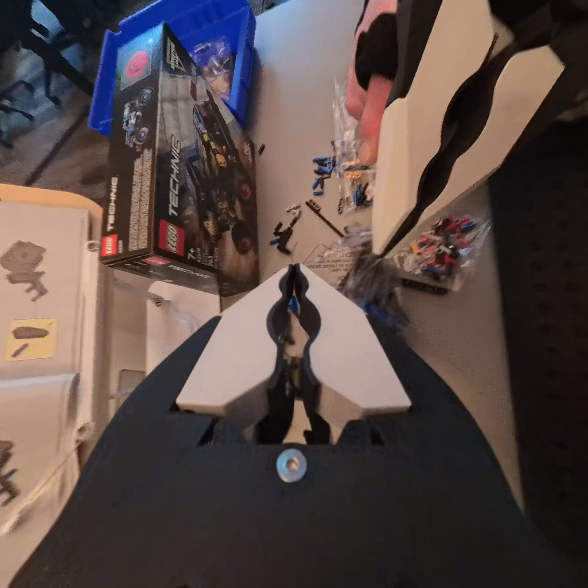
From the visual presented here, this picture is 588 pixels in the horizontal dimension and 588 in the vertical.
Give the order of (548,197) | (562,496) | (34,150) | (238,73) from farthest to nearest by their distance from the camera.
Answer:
(34,150)
(238,73)
(548,197)
(562,496)

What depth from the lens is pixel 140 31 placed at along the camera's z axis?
0.474 meters

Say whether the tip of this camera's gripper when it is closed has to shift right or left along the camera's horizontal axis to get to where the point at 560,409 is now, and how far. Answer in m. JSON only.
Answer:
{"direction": "right", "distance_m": 0.250}

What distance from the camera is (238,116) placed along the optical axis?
15.89 inches

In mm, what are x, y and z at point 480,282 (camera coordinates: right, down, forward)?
(217, -13, 286)

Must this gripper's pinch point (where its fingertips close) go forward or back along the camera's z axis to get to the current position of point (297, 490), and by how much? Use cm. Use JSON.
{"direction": "back", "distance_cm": 10.6}

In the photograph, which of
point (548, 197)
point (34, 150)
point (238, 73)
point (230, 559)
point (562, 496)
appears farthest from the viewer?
point (34, 150)

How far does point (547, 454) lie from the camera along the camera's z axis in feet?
0.760

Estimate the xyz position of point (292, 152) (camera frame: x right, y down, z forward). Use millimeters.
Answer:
(-3, -234, 408)

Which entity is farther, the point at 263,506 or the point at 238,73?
the point at 238,73

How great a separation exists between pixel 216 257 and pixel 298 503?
28.7cm

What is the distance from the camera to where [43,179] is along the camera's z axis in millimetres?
2151

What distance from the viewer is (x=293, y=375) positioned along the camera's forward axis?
341mm

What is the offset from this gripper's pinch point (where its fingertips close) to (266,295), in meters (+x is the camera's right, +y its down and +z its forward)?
(-0.012, 0.016, -0.045)

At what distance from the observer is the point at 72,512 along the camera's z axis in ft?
0.151

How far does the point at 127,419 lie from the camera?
0.200ft

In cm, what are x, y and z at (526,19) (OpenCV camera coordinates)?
(9.6, -11.3, 10.2)

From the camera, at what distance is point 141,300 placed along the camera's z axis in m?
0.489

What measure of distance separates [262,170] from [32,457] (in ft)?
1.483

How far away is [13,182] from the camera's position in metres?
2.355

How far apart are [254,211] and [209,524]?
15.97 inches

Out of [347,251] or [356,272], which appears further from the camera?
[347,251]

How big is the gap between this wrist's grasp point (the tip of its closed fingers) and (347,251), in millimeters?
192

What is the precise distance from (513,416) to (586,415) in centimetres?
5.3

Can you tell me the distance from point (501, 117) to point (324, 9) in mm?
527

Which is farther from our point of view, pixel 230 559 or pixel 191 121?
pixel 191 121

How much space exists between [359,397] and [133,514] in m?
0.052
